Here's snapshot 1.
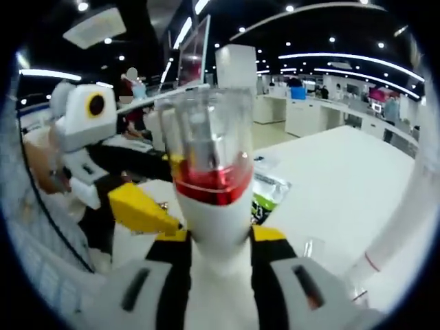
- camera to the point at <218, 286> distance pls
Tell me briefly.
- Approximately 114 mm.
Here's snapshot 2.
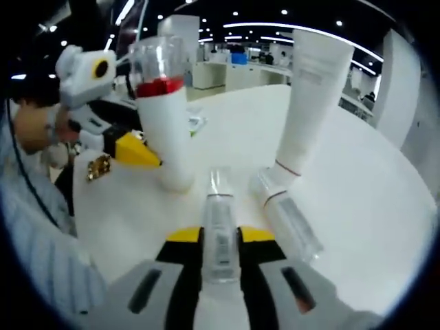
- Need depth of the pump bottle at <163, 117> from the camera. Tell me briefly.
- About 101 mm.
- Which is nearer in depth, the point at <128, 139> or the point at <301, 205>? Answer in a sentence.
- That would be the point at <128, 139>.
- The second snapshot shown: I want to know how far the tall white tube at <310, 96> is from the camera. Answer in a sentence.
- It's about 103 mm away.
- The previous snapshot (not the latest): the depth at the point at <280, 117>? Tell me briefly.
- Roughly 3372 mm from the viewpoint.
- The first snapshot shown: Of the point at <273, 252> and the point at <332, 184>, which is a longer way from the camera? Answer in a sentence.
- The point at <332, 184> is more distant.
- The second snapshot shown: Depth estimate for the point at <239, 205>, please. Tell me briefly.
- 166 mm.
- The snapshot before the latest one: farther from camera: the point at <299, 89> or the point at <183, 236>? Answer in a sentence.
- The point at <299, 89> lies farther out.
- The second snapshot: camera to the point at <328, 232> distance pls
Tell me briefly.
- Approximately 131 mm.
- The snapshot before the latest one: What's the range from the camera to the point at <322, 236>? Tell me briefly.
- Somewhere near 144 mm.
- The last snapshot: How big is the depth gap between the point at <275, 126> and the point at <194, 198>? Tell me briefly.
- Close to 152 mm.
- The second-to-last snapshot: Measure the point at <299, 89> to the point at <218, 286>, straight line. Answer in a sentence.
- I get 3115 mm.
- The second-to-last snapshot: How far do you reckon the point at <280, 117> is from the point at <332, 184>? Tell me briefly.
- Roughly 3623 mm.
